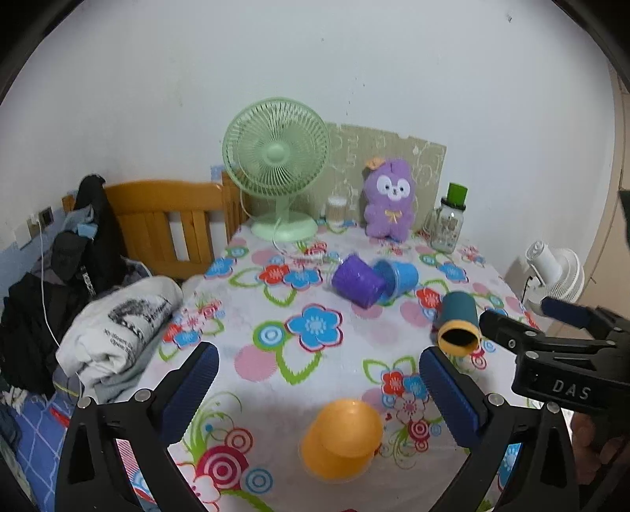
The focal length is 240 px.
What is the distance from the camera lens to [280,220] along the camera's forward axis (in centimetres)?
58.7

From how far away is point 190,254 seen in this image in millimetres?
755

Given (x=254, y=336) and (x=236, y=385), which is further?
(x=254, y=336)

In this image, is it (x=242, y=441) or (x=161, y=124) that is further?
(x=161, y=124)

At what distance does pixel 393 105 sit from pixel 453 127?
7.55 inches

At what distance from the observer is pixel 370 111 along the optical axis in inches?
20.85

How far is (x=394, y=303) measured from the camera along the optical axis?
0.407 meters

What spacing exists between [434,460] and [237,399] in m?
0.234

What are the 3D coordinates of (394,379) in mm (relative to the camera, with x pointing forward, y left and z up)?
(277, -98, -134)

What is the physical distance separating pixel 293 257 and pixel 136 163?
66.7 cm

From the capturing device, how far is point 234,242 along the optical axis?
54.6cm

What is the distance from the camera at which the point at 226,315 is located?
1.154ft

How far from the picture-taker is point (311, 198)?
0.678m

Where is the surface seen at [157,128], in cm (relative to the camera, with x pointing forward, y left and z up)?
(53.4, 50.2, 46.0)

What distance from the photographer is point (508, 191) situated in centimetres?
60.8

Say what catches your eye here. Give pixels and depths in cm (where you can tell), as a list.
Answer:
- blue cup (398, 276): 37.0 cm
- green-lidded jar (449, 223): 54.7 cm
- purple plush toy (388, 205): 57.8 cm
- green fan (276, 166): 42.6 cm
- white fan (557, 276)
- flowered tablecloth (276, 370): 28.1 cm

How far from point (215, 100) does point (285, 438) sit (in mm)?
767

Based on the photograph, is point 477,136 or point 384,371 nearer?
point 384,371
